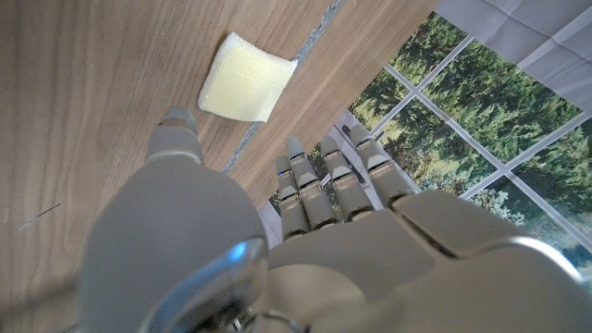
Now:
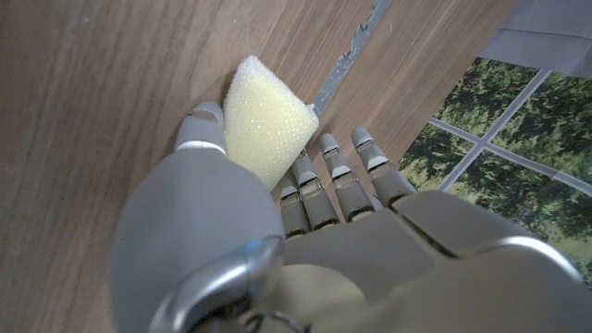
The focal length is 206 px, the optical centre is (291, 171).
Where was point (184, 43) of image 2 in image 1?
[213, 38]
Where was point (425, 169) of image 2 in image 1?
[373, 108]
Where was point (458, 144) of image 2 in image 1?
[399, 90]
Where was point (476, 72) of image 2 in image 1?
[428, 27]
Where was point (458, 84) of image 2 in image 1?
[413, 35]
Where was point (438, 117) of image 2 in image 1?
[392, 63]
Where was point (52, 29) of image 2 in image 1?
[149, 41]
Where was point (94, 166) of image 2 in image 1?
[160, 113]
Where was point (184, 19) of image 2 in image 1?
[214, 24]
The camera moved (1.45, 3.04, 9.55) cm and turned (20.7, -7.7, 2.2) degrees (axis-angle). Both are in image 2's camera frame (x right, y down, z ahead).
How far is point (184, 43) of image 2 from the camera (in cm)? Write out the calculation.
In image 1: (213, 38)
Lens distortion: small, but non-square pixels can throw off triangulation
Depth by eye ≈ 10.9 cm
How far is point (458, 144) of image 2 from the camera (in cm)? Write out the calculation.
In image 1: (399, 90)
Lens distortion: small, but non-square pixels can throw off triangulation
Depth by eye ≈ 32.9 cm
